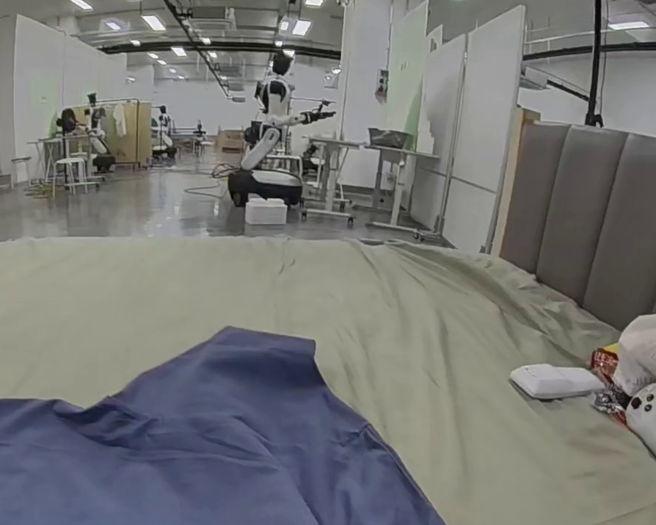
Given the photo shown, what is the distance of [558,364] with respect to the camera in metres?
0.489

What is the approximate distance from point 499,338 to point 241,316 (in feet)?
1.127

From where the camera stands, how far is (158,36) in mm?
6365

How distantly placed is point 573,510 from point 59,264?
797 millimetres

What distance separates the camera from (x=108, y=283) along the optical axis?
1.860ft

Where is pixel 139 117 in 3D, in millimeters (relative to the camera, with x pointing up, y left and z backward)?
(2510, 2933, -6220)

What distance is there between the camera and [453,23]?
232.08 inches

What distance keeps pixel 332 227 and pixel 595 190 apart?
2911mm

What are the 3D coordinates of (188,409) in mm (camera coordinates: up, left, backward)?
(-113, 108, -298)

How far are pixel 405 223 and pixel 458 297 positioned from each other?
3.413m

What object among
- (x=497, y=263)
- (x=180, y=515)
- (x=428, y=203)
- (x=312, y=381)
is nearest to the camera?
(x=180, y=515)

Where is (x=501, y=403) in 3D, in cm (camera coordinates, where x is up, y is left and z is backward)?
(-13.3, -18.1, -38.9)

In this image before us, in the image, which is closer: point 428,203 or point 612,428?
point 612,428

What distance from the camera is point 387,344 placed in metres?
0.479

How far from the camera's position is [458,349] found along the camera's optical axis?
490 mm

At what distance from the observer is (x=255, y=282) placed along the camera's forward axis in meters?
0.630

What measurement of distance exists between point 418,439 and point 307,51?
7.268 m

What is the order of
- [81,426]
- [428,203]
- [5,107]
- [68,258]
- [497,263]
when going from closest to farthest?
[81,426] → [68,258] → [497,263] → [428,203] → [5,107]

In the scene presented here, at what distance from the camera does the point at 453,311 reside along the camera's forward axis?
0.602 m

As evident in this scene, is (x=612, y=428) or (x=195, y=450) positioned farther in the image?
(x=612, y=428)

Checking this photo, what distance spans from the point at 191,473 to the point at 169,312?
282mm

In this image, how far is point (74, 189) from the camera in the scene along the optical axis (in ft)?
15.559

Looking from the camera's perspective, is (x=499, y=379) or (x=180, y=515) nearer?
(x=180, y=515)
